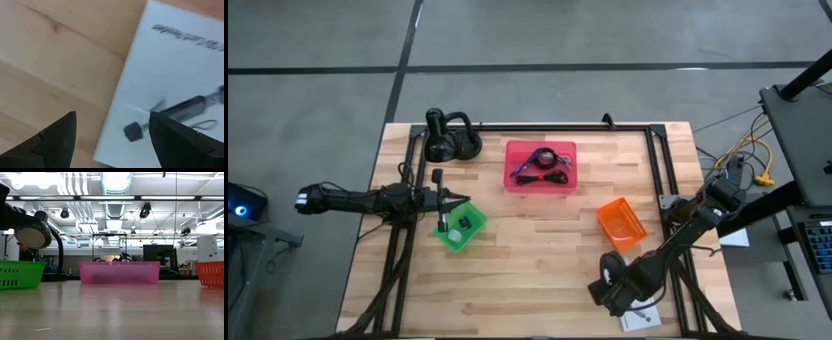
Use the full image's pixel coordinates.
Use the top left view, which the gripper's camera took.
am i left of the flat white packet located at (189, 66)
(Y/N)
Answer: Y
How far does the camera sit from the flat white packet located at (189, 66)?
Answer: approximately 4.6 in
